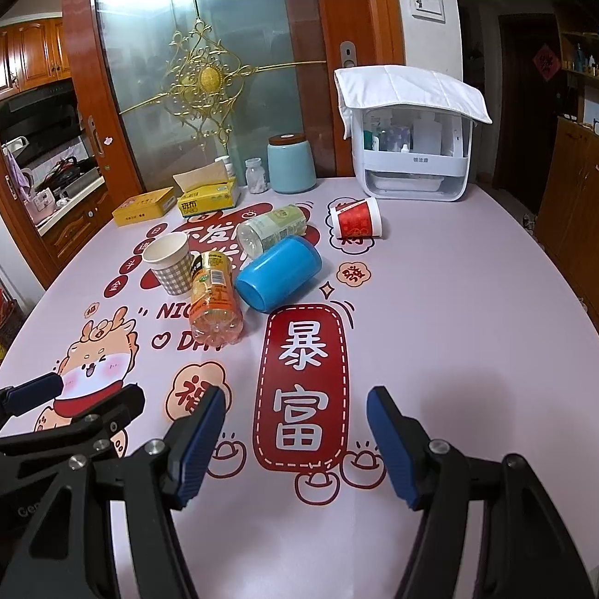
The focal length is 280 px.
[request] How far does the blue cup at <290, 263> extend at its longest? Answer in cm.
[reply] 11.4 centimeters
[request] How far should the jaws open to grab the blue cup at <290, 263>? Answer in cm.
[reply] 6.3 centimeters
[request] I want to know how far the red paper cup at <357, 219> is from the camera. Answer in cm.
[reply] 42.2 centimeters
